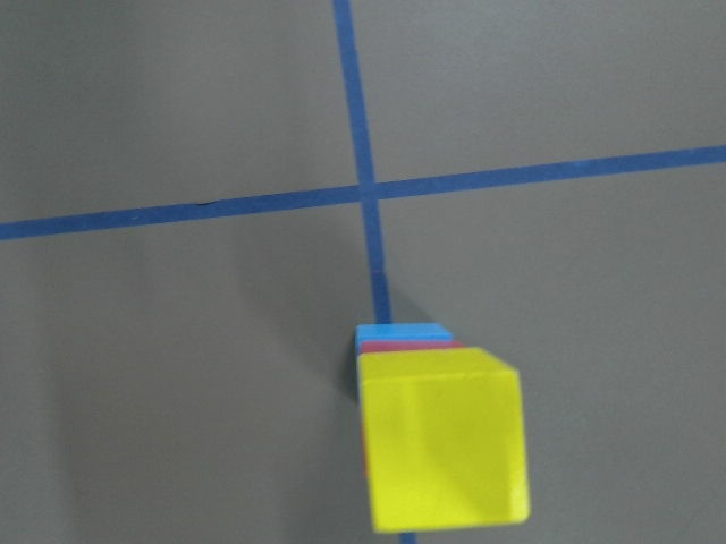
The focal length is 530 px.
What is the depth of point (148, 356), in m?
0.312
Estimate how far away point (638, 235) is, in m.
0.311
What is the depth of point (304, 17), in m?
0.305
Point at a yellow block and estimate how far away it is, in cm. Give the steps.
Pixel: (442, 408)
Edges: (365, 444), (523, 432)
Apparent size = √((523 - 365)² + (444 - 432)²) = 158 px
Physical size ≈ 5.1 cm
Distance = focal length · physical size / apparent size = 530 · 5.1 / 158 = 17.1 cm
